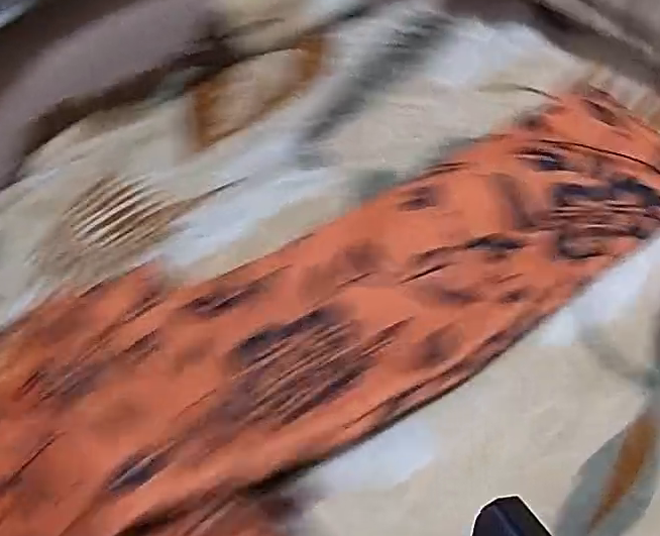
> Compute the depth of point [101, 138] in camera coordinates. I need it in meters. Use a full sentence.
The z-distance from the camera to point [101, 138] is 0.535m.
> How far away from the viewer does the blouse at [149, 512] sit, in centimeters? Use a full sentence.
The distance between the lens and the blouse at [149, 512] is 23.8cm.
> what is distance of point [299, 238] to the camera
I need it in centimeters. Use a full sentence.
The distance from the camera to point [299, 238] is 34.4cm.
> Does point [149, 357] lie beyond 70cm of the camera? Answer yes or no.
no
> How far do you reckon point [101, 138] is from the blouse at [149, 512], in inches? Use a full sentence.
The direct distance between point [101, 138] and the blouse at [149, 512] works out to 15.6in.
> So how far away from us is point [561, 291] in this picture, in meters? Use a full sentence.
Point [561, 291] appears at a camera distance of 0.266m.
